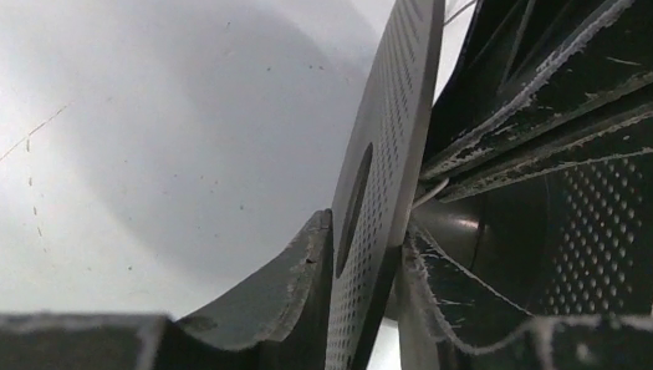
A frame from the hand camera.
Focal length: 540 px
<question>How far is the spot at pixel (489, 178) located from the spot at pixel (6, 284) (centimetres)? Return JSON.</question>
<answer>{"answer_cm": 27.0}</answer>
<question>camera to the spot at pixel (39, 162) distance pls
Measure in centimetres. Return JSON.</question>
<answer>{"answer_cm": 29.6}</answer>
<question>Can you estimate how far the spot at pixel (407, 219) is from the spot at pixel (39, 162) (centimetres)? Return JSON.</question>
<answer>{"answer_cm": 24.6}</answer>
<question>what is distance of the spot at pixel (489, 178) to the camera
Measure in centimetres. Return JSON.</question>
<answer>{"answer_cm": 12.6}</answer>
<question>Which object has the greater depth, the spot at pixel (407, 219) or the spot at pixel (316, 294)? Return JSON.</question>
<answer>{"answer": "spot at pixel (407, 219)"}</answer>
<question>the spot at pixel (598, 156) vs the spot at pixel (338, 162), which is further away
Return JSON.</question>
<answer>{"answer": "spot at pixel (338, 162)"}</answer>
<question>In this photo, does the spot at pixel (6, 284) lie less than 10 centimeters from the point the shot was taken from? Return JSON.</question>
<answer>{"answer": false}</answer>
